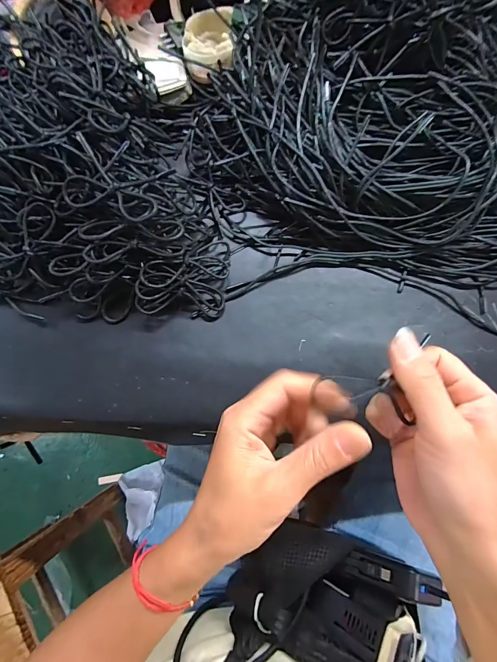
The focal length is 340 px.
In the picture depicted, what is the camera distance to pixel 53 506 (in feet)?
2.986

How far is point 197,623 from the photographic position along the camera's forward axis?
1.018 ft

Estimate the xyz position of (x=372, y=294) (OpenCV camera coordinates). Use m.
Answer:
(0.109, -0.032, 0.295)

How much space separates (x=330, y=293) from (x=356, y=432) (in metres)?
0.152

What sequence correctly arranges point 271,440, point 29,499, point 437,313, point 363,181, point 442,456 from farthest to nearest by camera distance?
point 29,499 > point 437,313 > point 363,181 > point 271,440 > point 442,456

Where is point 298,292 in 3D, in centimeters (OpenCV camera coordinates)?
(4.4, -3.4, 29.3)

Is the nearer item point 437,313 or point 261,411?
point 261,411

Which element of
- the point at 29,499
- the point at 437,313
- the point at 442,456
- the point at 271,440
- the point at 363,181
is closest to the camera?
the point at 442,456

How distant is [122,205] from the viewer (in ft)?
0.758

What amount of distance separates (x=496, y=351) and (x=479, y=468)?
170 millimetres

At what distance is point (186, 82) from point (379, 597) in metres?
0.503

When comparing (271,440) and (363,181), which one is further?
(363,181)

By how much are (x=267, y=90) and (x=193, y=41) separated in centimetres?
9.2

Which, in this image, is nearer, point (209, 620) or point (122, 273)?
point (122, 273)

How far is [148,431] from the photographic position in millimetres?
275

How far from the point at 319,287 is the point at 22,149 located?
24.6 cm

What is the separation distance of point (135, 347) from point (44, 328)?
0.077 meters

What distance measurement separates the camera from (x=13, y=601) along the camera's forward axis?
49.4cm

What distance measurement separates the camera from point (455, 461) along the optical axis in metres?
0.161

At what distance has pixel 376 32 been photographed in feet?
0.859

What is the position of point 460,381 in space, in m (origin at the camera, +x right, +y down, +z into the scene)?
(0.118, 0.028, 0.186)

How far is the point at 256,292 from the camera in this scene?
296 mm

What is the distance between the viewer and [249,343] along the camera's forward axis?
28.7 centimetres
